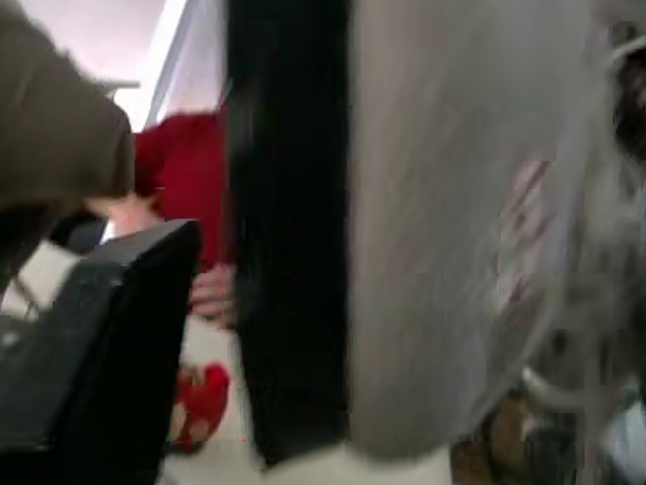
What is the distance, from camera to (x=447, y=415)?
0.246ft

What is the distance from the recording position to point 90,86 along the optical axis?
0.203 m

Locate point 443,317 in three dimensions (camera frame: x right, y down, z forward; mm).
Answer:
(12, 8, 71)

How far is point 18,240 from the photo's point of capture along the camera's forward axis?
0.211 metres

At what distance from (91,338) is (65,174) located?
135 mm

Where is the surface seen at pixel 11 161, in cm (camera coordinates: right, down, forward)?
(-8.4, -2.2, 18.4)

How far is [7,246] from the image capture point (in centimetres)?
20.8

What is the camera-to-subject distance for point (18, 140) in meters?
0.184

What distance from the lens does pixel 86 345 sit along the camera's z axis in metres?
0.066

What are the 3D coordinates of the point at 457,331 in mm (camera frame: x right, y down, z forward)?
(14, 9, 72)

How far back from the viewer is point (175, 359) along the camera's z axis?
0.092m

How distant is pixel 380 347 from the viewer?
73mm

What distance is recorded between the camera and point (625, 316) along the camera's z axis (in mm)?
90
